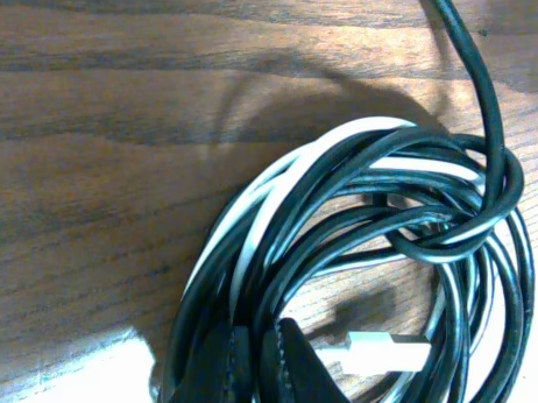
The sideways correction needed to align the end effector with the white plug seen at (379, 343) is 4.2cm right.
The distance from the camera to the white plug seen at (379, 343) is 12.1cm.
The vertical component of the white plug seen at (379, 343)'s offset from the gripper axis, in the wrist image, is 2.1cm down.
